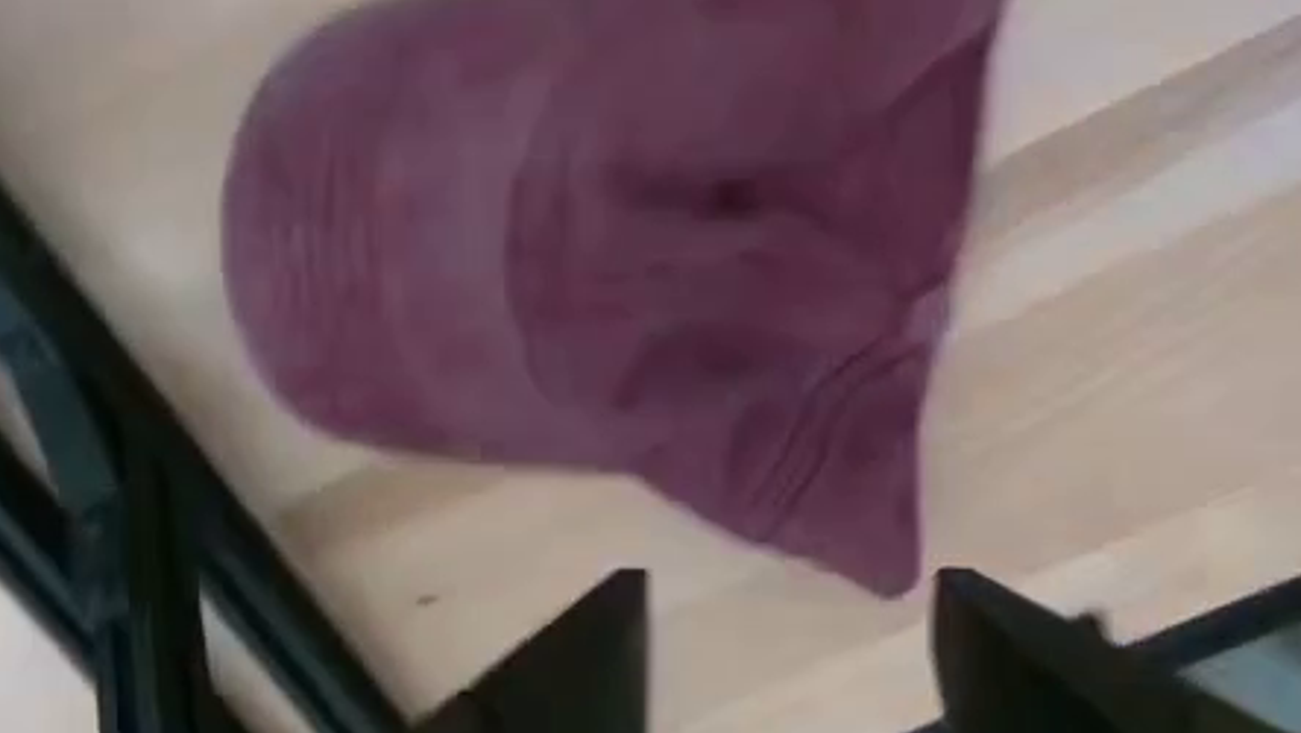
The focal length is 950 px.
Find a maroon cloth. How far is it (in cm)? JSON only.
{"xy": [596, 194], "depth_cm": 26.1}
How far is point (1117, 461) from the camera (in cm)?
32.2
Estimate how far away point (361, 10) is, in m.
0.269
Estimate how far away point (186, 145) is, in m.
0.284
